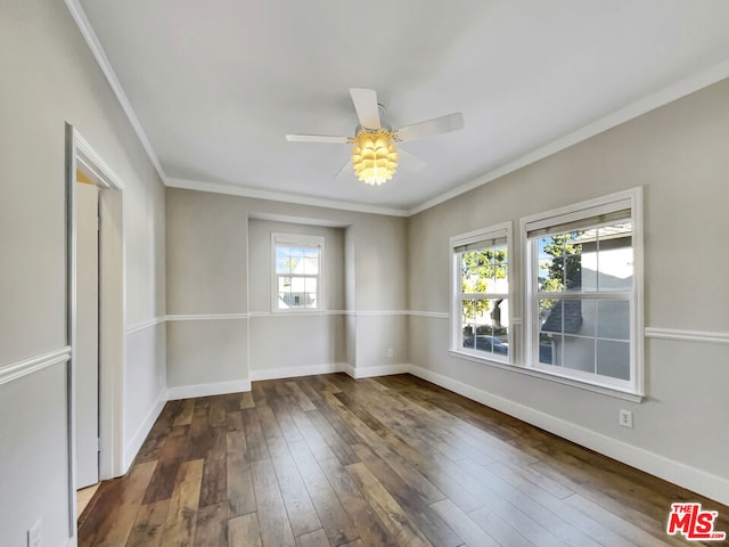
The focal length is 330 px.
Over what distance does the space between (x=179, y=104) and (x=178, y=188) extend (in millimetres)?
1790

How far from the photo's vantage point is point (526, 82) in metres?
2.03

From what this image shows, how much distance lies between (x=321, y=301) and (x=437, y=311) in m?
1.77

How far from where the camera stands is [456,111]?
2.33 metres

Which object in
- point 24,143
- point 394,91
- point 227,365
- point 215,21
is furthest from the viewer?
point 227,365

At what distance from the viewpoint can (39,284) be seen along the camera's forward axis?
1229mm

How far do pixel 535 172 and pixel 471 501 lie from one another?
2722 millimetres

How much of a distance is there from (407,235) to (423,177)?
1.53 meters

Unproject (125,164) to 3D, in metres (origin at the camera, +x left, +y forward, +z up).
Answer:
(1.68, 2.29, 0.77)

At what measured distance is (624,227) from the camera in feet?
8.03

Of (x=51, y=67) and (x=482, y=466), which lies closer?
(x=51, y=67)

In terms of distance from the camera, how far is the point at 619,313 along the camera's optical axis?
2.47 m

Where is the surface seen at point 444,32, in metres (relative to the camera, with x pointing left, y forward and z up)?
(-0.40, 1.64, 1.21)

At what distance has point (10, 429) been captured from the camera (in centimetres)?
107

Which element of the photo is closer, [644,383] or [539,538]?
[539,538]

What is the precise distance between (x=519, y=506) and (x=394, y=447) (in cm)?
98

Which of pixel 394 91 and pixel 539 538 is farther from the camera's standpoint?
pixel 394 91

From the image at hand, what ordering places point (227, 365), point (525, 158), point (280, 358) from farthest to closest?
1. point (280, 358)
2. point (227, 365)
3. point (525, 158)

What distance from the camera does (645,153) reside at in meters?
2.26

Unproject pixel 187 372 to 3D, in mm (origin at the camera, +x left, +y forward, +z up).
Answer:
(2067, 3805, -1150)

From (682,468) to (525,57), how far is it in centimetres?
266

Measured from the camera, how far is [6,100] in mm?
1049

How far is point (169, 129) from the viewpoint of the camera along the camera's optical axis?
2615mm
